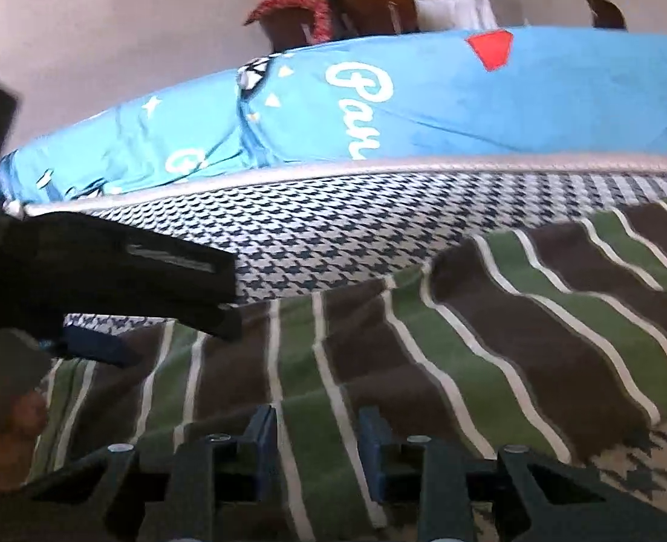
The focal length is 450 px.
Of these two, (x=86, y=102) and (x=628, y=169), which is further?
(x=86, y=102)

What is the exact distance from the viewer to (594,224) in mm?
274

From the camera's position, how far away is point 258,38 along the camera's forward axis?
1956 millimetres

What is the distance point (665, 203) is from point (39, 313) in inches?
15.42

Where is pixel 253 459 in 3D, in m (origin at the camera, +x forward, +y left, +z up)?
(0.090, 0.017, -0.040)

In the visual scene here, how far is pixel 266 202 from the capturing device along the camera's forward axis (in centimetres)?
52.0

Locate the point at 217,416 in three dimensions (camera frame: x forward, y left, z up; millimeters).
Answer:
(211, 57, -72)

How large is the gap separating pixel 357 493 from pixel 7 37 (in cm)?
173.1

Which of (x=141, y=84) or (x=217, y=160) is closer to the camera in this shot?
(x=217, y=160)

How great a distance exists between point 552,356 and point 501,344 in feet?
0.097

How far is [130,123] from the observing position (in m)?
0.699

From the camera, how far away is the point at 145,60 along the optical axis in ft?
5.073

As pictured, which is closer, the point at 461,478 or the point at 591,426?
the point at 461,478

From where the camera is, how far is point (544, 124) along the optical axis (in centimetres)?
47.2

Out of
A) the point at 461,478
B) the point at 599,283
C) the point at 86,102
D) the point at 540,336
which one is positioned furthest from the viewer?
the point at 86,102

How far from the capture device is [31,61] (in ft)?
3.920

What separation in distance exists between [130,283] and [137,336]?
0.167m

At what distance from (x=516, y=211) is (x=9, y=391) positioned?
1.263ft

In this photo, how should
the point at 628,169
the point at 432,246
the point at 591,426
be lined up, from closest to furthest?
the point at 591,426, the point at 432,246, the point at 628,169

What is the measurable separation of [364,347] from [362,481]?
0.090 m

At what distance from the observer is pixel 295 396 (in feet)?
0.710

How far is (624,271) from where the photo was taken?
0.778 ft

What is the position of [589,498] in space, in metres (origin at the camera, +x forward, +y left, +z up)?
(0.064, -0.047, -0.040)
